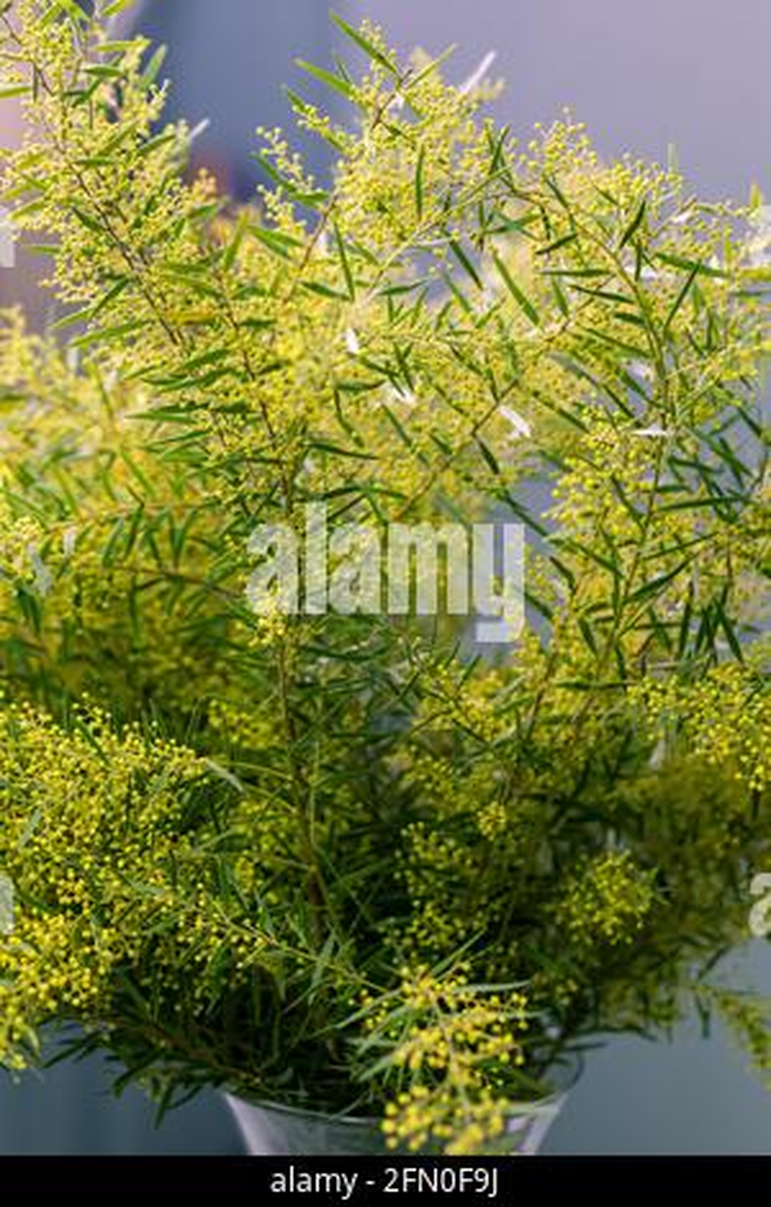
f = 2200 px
### Tell me the distance from the viewpoint to the white vase at pixel (x=363, y=1131). (in mm) Just the number.
838

